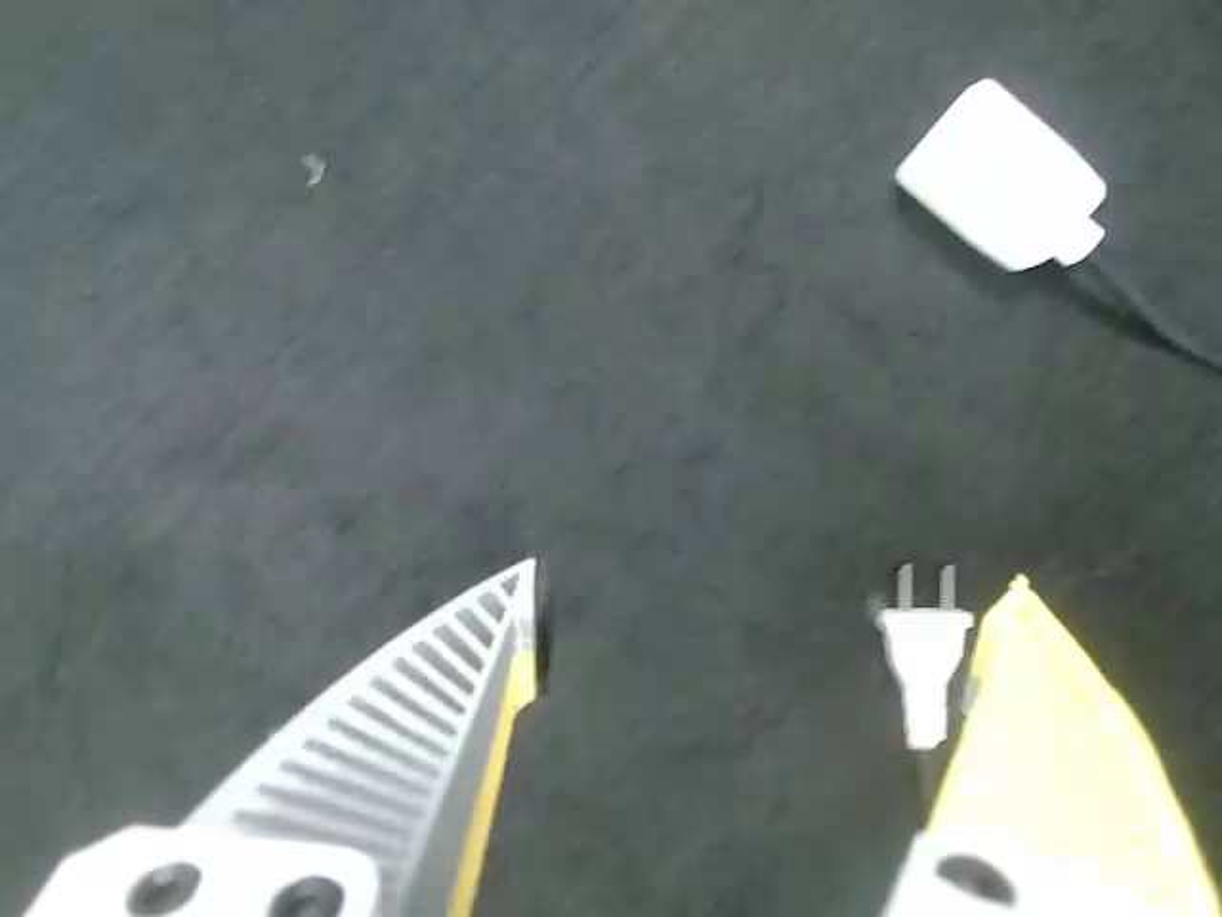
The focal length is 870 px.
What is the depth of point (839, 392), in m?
0.265
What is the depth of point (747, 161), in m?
0.263
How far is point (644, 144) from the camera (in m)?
0.264
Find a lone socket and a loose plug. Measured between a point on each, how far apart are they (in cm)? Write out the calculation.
Lone socket: pixel (1001, 176), depth ≈ 24.7 cm
Loose plug: pixel (925, 650), depth ≈ 26.3 cm
Difference across the image ≈ 13.8 cm
Depth difference = 26.3 − 24.7 = 1.6 cm
Total distance = √(difference across the image² + depth difference²) = √(13.8² + 1.6²) = 13.9 cm
